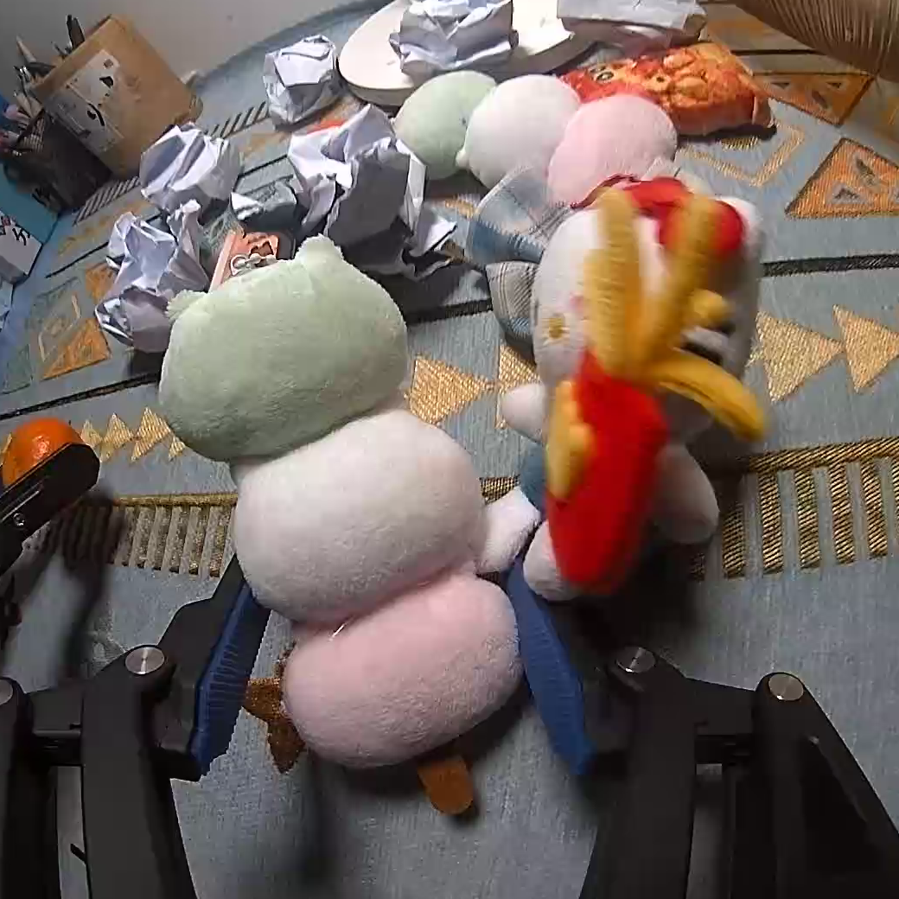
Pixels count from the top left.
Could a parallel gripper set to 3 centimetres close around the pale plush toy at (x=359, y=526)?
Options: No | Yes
No
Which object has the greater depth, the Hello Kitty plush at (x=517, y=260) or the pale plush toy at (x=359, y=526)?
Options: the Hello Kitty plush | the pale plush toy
the Hello Kitty plush
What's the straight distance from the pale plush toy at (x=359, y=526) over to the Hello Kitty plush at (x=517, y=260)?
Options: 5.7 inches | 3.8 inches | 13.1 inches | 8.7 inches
3.8 inches
